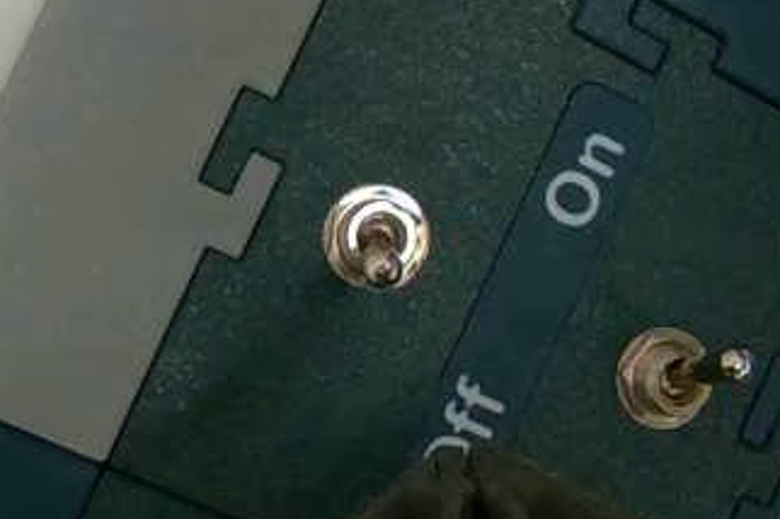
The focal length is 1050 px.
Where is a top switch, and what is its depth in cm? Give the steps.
Position in the image: (376, 234)
Edges: (323, 237), (432, 237)
Size in pixels = 432 - 323 = 109 px
True size ≈ 1.7 cm
Depth = focal length * true size / size in pixels = 1050 * 1.7 / 109 = 16.4 cm
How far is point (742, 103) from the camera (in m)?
0.175
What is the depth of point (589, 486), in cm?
17.4
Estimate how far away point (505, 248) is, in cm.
17.0
